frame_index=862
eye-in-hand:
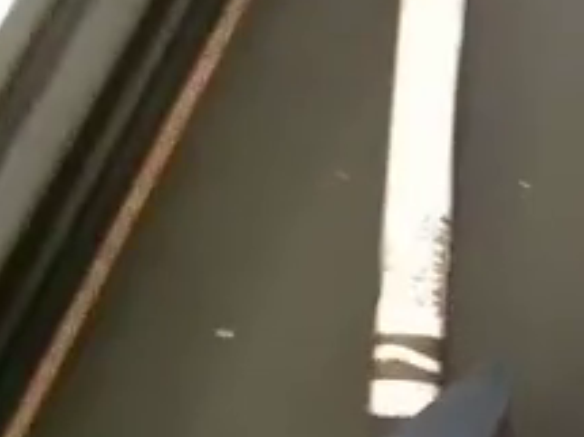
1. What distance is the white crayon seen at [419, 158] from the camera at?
0.124 m.
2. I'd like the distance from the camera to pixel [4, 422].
0.139 m.
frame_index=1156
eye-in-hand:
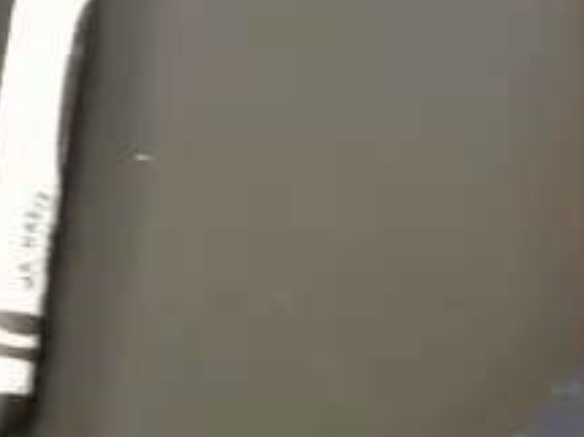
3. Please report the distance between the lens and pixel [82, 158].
0.142 m.
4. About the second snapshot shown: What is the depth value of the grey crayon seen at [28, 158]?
0.136 m.
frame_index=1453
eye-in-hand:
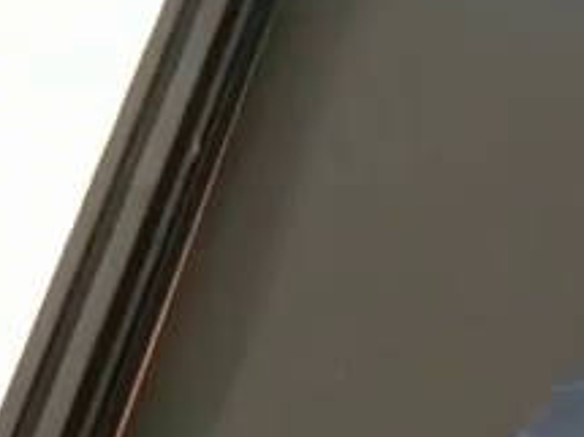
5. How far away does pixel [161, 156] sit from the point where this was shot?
0.243 m.
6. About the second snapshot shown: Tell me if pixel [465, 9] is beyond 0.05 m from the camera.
Yes.
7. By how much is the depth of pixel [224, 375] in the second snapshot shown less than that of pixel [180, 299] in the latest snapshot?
0.119 m.
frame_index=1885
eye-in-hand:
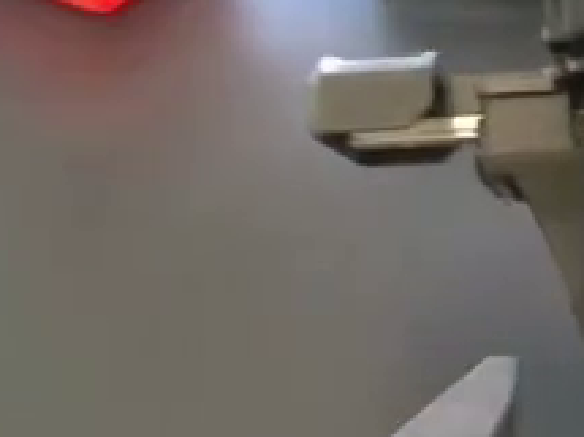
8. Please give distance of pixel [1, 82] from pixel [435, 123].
0.291 m.
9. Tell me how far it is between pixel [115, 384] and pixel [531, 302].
0.137 m.
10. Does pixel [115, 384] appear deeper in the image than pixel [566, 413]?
Yes.
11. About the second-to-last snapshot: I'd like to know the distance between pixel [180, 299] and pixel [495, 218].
0.086 m.
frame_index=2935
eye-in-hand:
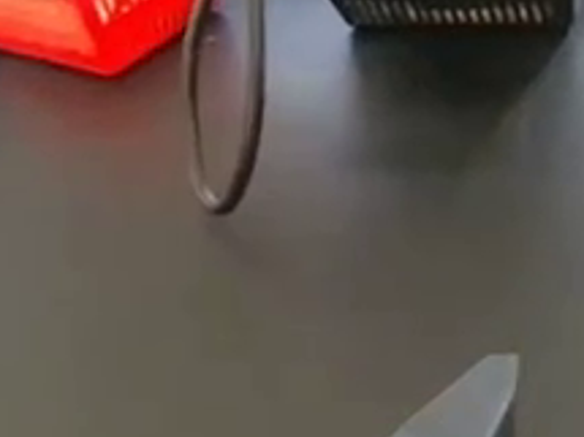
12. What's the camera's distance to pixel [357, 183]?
0.378 m.
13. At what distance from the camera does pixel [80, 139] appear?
0.477 m.
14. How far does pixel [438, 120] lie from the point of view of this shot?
0.398 m.
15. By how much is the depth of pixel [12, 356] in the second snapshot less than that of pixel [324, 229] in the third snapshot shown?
0.100 m.
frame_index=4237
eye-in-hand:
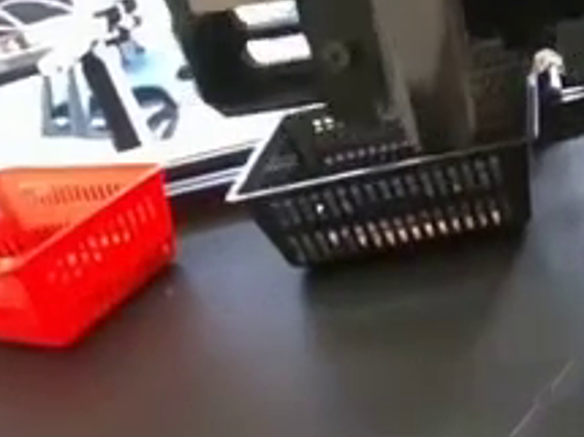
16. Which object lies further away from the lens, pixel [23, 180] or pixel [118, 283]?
Pixel [23, 180].
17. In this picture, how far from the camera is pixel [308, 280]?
0.461 m.
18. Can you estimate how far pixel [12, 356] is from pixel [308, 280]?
0.158 m.
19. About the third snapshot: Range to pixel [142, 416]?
0.238 m.
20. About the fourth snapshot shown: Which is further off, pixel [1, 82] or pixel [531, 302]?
Pixel [1, 82].
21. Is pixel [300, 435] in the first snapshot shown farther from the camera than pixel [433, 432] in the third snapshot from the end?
Yes.
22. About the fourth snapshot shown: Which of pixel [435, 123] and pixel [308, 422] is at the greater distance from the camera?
Pixel [308, 422].
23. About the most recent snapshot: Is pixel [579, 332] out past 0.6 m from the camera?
No.
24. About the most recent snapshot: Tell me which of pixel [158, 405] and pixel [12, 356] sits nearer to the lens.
Pixel [158, 405].
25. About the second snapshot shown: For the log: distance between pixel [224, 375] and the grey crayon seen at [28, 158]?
0.042 m.
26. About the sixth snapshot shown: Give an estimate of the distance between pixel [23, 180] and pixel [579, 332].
0.391 m.
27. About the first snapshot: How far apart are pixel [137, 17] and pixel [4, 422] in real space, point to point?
0.061 m.
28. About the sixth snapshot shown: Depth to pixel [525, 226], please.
0.430 m.
